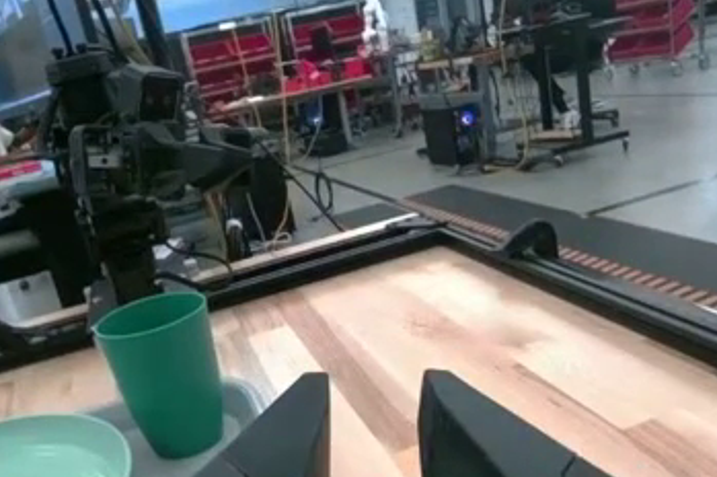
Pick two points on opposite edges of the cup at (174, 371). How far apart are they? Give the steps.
True span ≈ 7.2 cm
Edges: (124, 399), (214, 351)
Apparent span = √((214 − 124)² + (399 − 351)²) = 102 px
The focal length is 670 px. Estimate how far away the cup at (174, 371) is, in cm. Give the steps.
Depth = focal length × true span / apparent span = 670 × 7.2 / 102 = 47.3 cm
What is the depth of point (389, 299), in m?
0.72
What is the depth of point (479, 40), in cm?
566.2
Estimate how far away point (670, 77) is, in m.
6.15
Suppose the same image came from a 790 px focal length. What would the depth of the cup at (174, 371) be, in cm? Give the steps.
Depth = focal length × true span / apparent span = 790 × 7.2 / 102 = 55.8 cm
